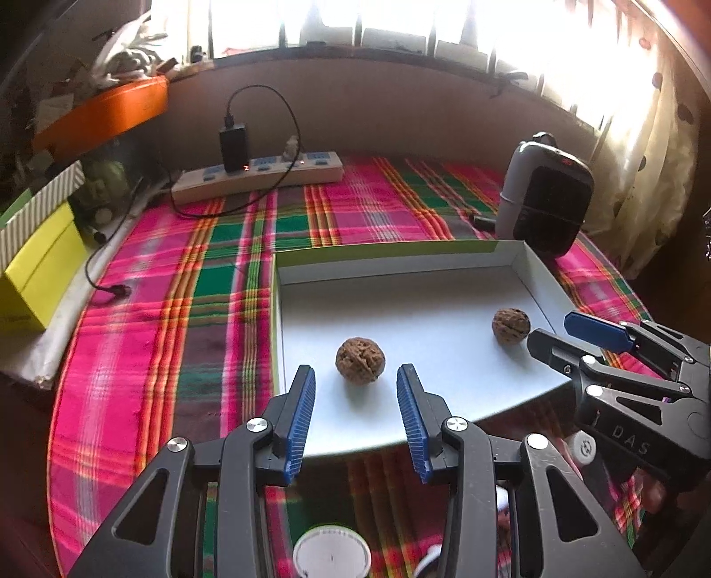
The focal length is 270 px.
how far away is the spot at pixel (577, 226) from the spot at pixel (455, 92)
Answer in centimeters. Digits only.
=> 36.4
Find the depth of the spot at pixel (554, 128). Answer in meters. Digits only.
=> 0.433
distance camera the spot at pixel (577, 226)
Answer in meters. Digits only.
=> 0.237
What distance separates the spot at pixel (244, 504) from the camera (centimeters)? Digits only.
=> 4.6
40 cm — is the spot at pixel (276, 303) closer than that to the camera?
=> yep
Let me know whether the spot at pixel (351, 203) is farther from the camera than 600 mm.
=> nope
